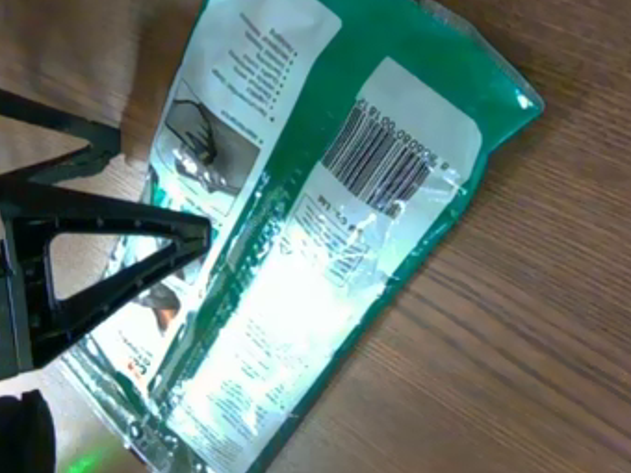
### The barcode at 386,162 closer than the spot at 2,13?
Yep.

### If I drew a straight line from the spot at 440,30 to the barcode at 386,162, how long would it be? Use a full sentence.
The direct distance between the spot at 440,30 and the barcode at 386,162 works out to 48 mm.

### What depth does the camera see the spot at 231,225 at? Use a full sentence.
Along the camera's viewing axis, the spot at 231,225 is 269 mm out.

